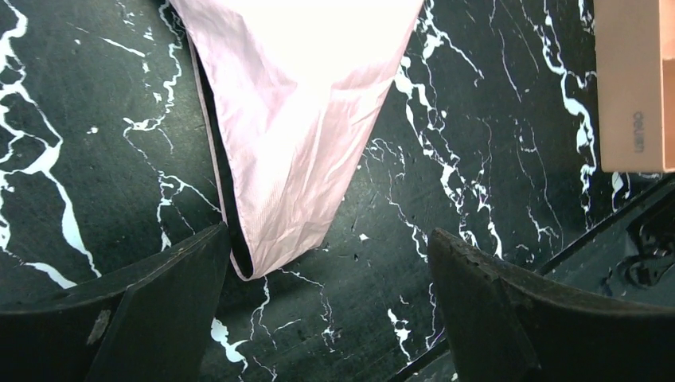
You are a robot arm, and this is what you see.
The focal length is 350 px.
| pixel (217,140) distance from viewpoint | 17.8 cm |
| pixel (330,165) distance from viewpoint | 15.4 cm |
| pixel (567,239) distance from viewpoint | 28.3 cm |
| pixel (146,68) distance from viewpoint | 16.4 cm |
